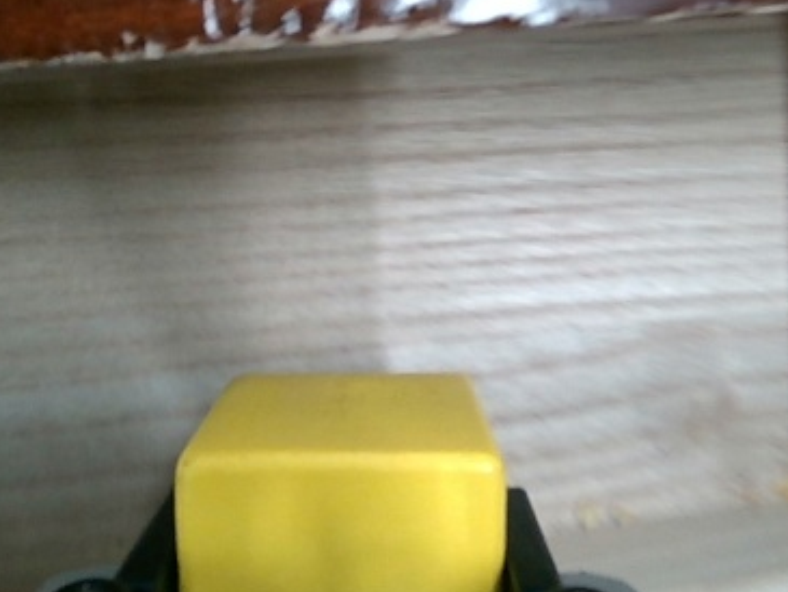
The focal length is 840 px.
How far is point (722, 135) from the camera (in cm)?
22.7
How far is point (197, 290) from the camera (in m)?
0.210
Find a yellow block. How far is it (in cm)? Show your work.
Pixel: (342, 500)
Endpoints: (178, 559), (501, 559)
Size in pixels = 501 - 178 = 323 px
Physical size ≈ 5.1 cm
Depth = focal length × physical size / size in pixels = 840 × 5.1 / 323 = 13.3 cm
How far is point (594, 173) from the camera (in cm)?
22.3
